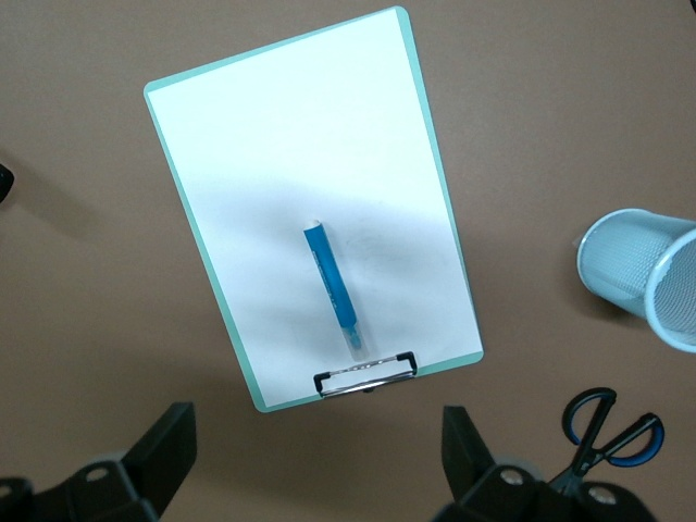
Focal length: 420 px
Operator: Camera-to-spot at 332,265 range?
Robot: Roughly 359 mm.
Operator: Please tell me the depth of the spot at 494,219 as seen from the camera.
Robot: Roughly 362 mm.
Operator: Determine the distance from the spot at 301,295 to the spot at 494,219.
Robot: Roughly 181 mm.
Operator: Tell me the distance from the camera to the spot at 668,104.
Robot: Roughly 338 mm.
